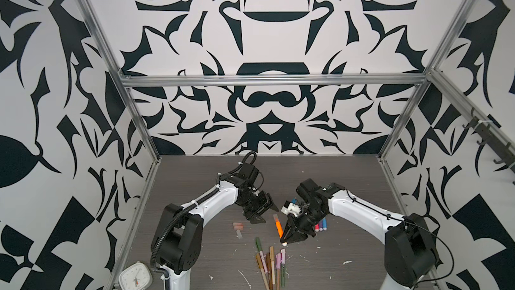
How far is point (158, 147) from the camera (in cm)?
124.4
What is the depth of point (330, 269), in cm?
86.9
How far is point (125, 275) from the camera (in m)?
0.823
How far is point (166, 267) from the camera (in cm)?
54.3
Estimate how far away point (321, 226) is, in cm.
96.6
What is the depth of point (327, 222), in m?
0.983
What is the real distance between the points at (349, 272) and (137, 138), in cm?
108.6
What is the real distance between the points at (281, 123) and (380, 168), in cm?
55.9
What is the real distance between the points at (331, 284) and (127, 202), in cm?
88.0
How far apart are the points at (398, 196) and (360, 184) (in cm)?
19.0
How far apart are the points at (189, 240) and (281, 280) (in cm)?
46.4
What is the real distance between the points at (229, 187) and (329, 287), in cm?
50.6
